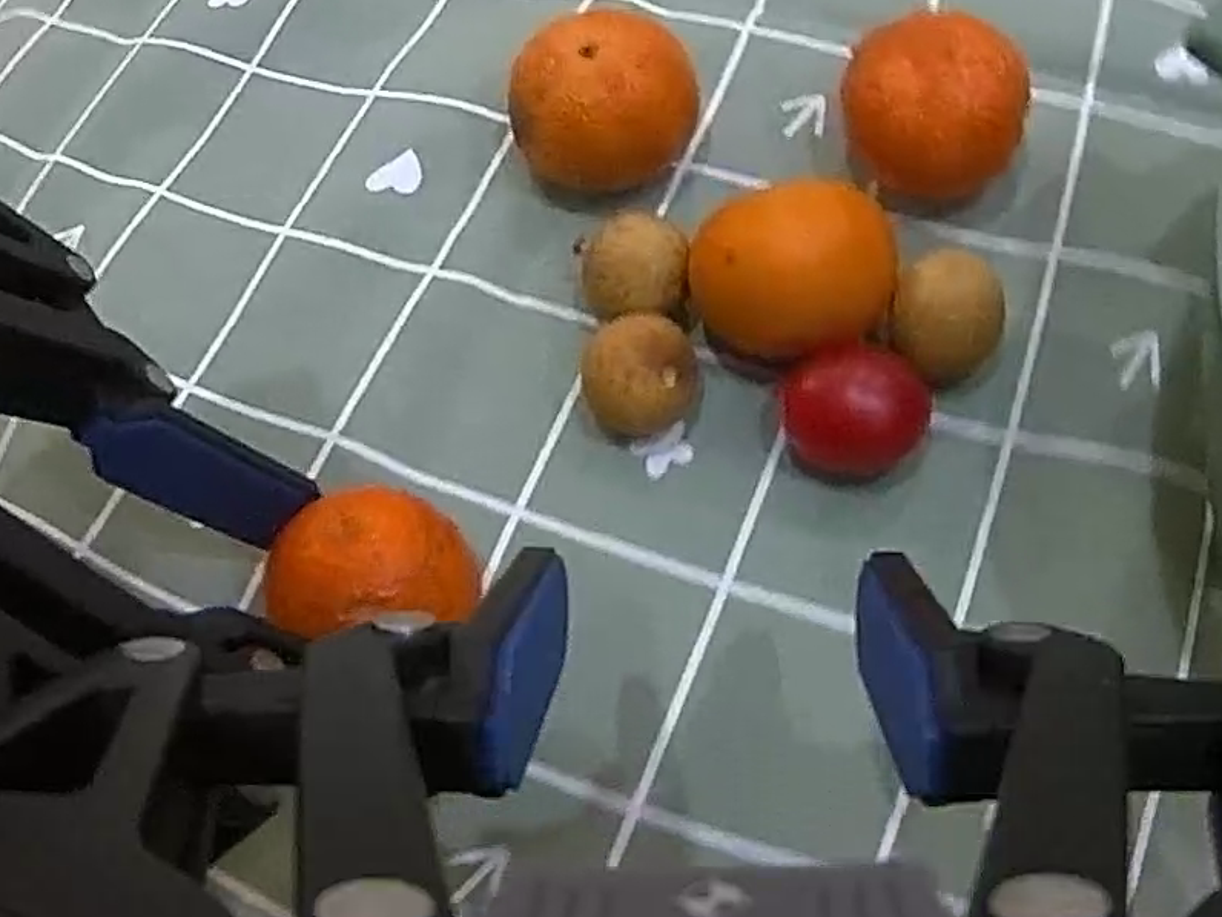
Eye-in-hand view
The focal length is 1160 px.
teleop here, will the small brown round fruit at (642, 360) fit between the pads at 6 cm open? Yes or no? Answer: yes
